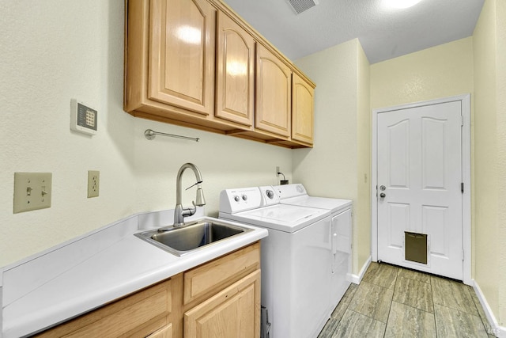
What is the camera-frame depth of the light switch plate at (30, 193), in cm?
63.4
